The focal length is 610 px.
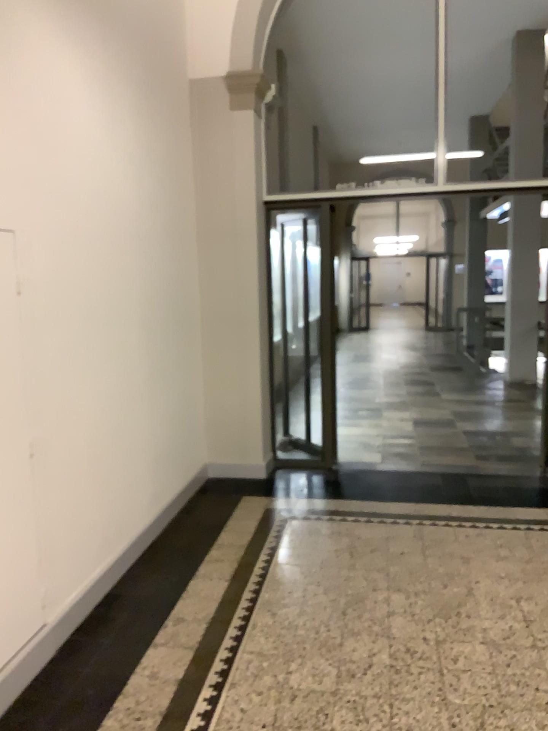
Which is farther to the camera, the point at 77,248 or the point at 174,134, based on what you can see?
the point at 174,134

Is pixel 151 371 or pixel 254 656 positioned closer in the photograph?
pixel 254 656

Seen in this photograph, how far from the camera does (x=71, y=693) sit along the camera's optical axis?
2.32m

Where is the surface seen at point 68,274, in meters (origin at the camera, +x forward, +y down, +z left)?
(2.76, -0.38, 0.92)

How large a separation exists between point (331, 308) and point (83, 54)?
2.62 m

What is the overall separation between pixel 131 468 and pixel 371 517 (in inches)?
61.2

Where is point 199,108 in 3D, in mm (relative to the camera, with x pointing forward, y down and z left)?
(4516, -1833, 538)

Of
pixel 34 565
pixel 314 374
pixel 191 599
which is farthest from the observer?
pixel 314 374

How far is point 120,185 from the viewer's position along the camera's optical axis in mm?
3330

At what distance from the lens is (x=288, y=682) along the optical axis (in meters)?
2.35

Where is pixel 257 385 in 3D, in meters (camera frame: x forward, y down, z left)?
(4.67, 0.21, 0.12)

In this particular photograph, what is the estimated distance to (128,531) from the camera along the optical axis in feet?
11.2

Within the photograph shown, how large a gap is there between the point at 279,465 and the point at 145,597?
2.03 m

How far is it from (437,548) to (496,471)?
56.2 inches

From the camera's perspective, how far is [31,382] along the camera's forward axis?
97.2 inches

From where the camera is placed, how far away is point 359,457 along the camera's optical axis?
488cm

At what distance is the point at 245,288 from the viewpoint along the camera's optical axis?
4586 mm

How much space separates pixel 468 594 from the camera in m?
2.96

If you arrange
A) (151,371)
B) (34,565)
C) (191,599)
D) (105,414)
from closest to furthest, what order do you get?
(34,565) < (191,599) < (105,414) < (151,371)

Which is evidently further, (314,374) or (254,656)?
(314,374)

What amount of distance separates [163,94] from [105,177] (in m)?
1.18

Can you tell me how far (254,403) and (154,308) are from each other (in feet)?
3.94

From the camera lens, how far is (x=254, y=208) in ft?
14.8
